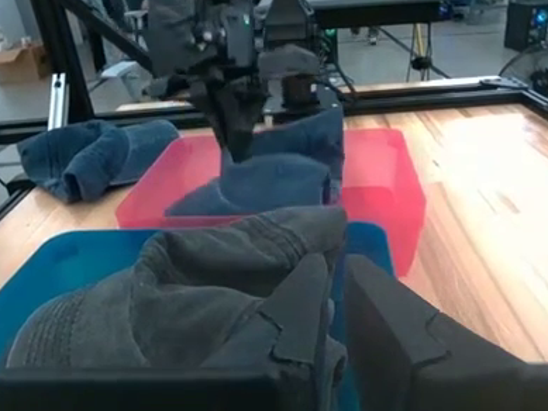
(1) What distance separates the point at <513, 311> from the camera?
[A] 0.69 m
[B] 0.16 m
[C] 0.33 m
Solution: [C] 0.33 m
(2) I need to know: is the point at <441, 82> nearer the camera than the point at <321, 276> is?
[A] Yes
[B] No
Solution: [B] No
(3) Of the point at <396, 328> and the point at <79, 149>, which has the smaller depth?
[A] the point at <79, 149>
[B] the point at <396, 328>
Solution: [B] the point at <396, 328>
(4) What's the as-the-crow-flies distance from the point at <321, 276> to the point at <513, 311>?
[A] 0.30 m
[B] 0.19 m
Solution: [A] 0.30 m
